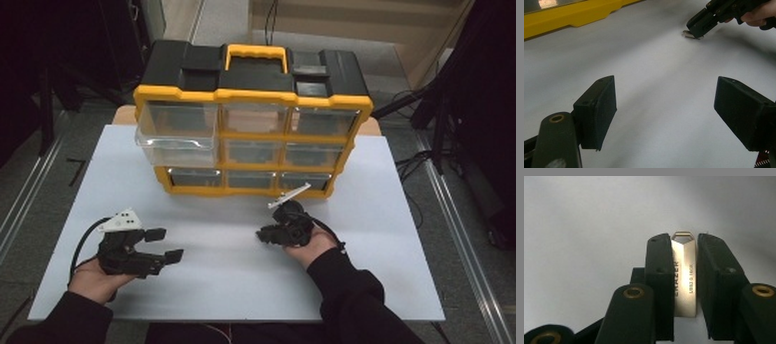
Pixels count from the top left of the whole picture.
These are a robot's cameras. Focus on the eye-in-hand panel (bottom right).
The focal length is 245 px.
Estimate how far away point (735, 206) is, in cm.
11.1
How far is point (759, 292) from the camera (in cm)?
7.2
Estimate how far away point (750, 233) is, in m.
0.107
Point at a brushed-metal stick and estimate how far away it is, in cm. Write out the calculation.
Pixel: (686, 274)
Endpoints: (682, 231), (684, 316)
Apparent span = sqrt((684 - 682)^2 + (316 - 231)^2) = 85 px
Real span ≈ 3.5 cm
Depth = focal length * real span / apparent span = 245 * 3.5 / 85 = 10.1 cm
